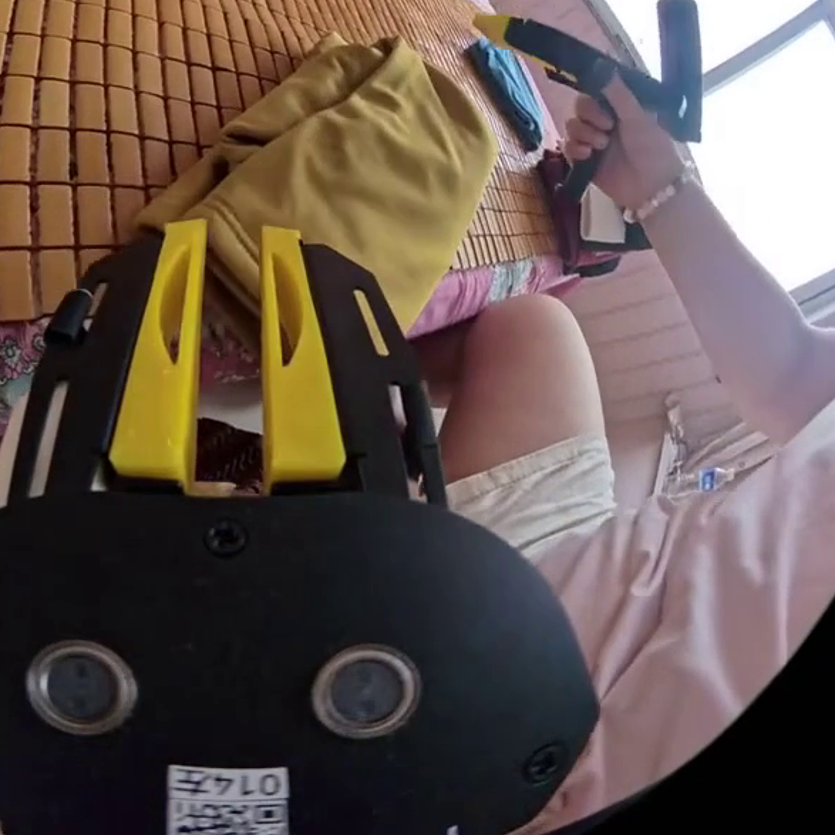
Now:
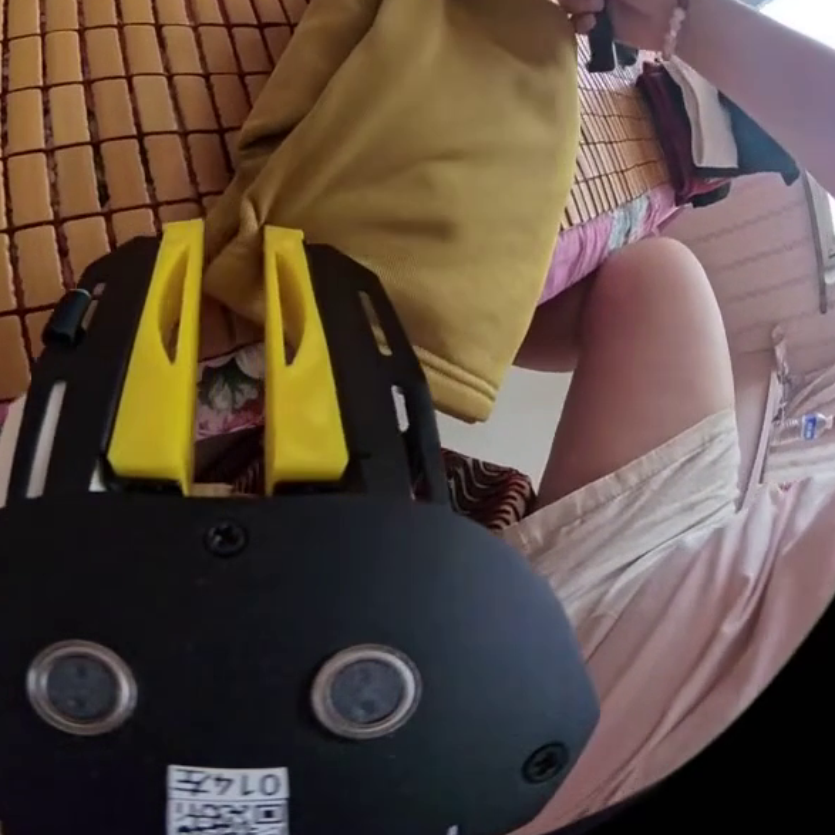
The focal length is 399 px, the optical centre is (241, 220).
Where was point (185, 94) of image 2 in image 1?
[147, 109]
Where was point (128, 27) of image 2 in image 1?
[111, 47]
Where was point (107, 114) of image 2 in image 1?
[84, 110]
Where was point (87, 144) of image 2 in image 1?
[65, 129]
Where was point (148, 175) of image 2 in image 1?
[110, 163]
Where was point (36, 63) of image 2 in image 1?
[33, 57]
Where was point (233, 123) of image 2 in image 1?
[181, 137]
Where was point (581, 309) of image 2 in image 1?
[460, 347]
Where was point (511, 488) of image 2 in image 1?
hidden
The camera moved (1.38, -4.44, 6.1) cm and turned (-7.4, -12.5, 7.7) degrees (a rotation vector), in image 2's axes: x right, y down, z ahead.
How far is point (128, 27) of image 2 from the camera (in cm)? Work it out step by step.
In image 1: (111, 47)
Lens distortion: too large to triangulate
Estimated depth: about 26.3 cm
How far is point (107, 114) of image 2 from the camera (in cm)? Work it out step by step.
In image 1: (84, 110)
Lens distortion: too large to triangulate
Estimated depth: about 24.0 cm
